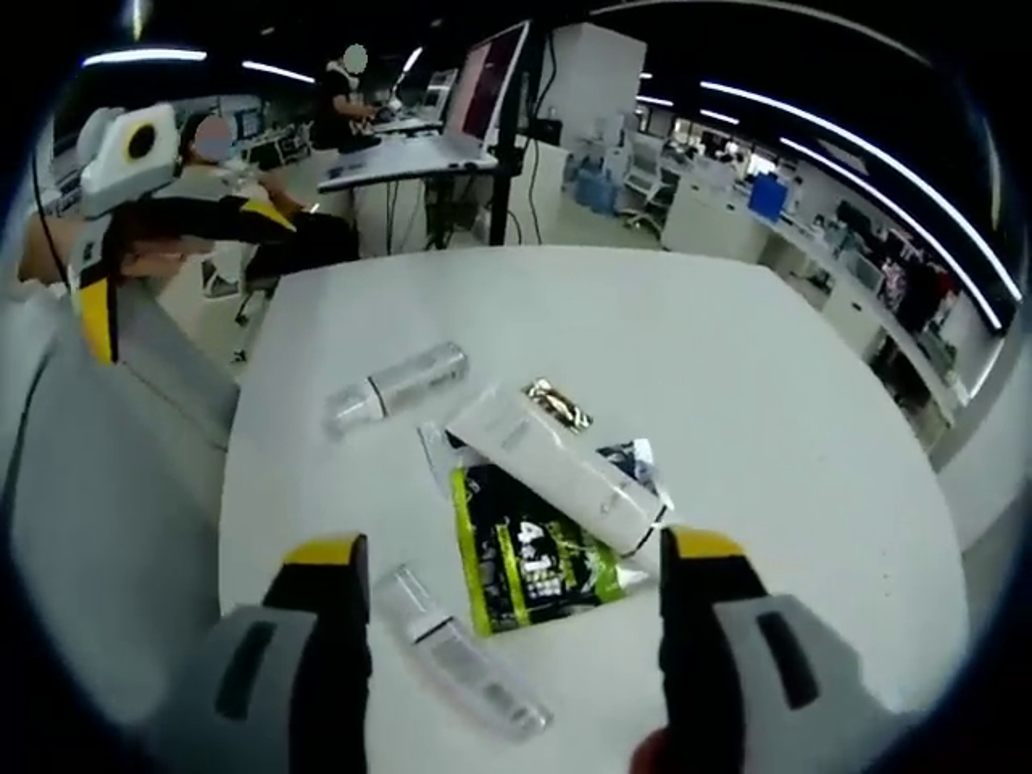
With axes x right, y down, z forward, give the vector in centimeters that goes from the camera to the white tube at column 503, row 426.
(-0.7, 2.9, 23.4)
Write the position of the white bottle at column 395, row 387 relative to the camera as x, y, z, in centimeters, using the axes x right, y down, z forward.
(-9.0, 0.2, 24.7)
